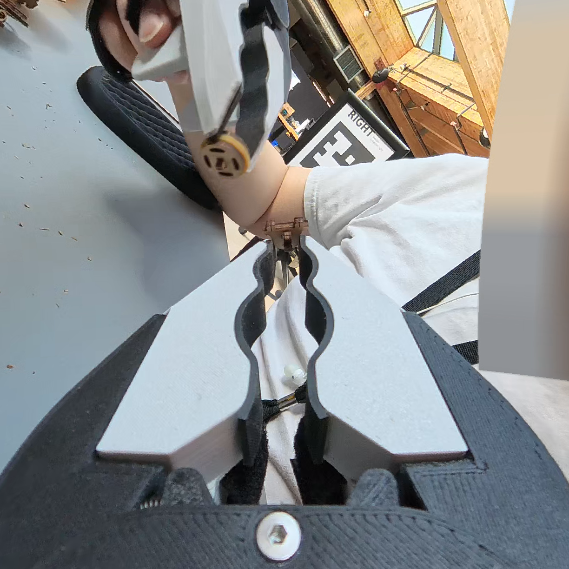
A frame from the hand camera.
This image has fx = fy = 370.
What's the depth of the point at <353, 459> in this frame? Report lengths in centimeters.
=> 6.9 cm.
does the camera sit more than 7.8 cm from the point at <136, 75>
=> Yes.
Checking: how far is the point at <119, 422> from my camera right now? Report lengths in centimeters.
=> 7.0 cm.
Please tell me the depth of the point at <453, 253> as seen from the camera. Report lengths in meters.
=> 0.327 m.
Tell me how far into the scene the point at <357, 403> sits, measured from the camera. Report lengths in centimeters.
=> 7.3 cm.
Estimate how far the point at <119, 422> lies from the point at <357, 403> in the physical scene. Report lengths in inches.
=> 1.8 in.
